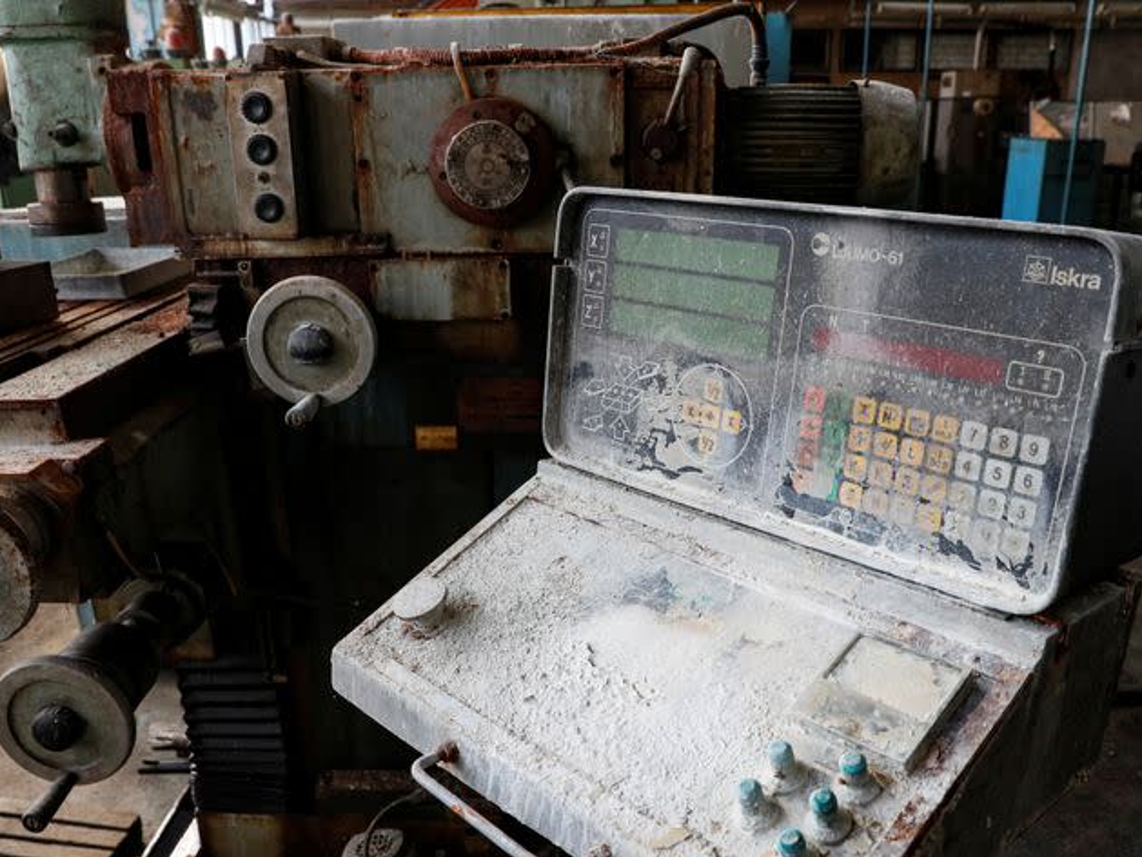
Could you estimate how far the keypad is from the camera?
A) 0.541 m
B) 1.047 m
B
Distance of the spot at column 614, row 313 from camera < 0.7 m?
A) No
B) Yes
A
what depth is the spot at column 91, row 549 at
A) 0.510 m
B) 0.812 m
C) 1.293 m
D) 0.320 m
C
The keypad at column 923, row 471 from the spot at column 1039, row 534, distance?
A) 0.061 m
B) 0.150 m
C) 0.039 m
D) 0.096 m
D
Give an estimate of the distance between the spot at column 91, row 549 and the spot at column 1037, row 282.
A) 0.822 m
B) 0.436 m
C) 0.232 m
A
I want to know how far the spot at column 1037, row 282 is from the camera.
A) 0.978 m
B) 0.239 m
C) 0.483 m
A
Quick one: depth of the spot at column 1039, row 534?
A) 4.752 m
B) 0.994 m
C) 2.173 m
D) 0.455 m
B
